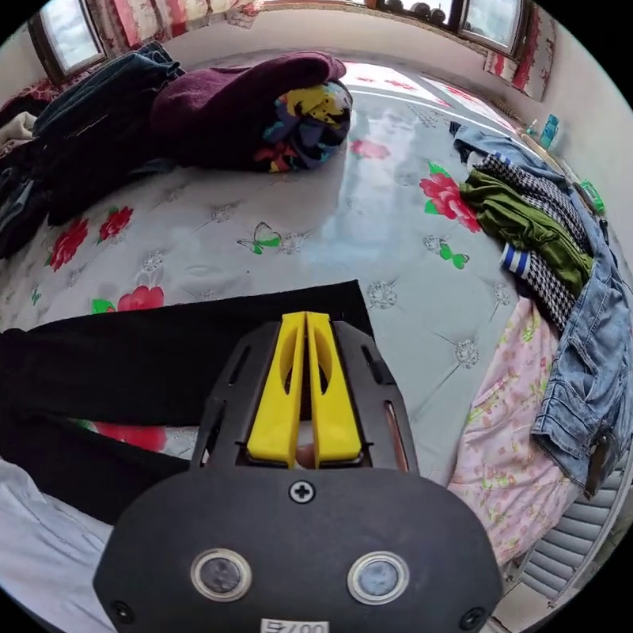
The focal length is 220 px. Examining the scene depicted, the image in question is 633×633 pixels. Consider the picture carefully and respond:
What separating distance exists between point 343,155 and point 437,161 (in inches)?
8.81

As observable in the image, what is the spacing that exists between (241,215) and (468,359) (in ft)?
1.186

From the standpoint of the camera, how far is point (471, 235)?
308 millimetres

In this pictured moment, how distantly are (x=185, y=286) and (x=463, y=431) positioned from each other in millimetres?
385

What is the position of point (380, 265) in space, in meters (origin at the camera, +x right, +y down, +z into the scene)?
(0.083, -0.065, 0.273)

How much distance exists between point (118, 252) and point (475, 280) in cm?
56.8

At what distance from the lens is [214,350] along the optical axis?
0.221 meters

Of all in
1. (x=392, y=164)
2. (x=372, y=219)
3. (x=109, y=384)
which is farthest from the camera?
(x=392, y=164)

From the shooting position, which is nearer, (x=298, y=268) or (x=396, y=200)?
(x=298, y=268)

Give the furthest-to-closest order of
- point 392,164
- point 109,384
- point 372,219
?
point 392,164
point 372,219
point 109,384

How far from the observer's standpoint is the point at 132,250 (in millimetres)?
268

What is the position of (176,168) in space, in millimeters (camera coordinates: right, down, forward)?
(-280, -311, 337)

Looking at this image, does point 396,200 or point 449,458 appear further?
point 396,200

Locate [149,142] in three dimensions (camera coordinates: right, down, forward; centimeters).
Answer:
(-29.4, -32.3, 25.0)

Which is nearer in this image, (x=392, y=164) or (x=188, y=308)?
(x=188, y=308)

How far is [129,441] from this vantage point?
0.179 m

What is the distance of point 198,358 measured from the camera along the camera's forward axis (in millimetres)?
216

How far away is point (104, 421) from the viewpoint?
0.179 metres

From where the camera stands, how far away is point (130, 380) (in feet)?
0.654

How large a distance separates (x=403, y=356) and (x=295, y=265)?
16.6 cm

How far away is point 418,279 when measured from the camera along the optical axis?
27.0 cm

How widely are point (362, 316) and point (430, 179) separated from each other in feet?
1.081

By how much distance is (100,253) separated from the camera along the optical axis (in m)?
0.266
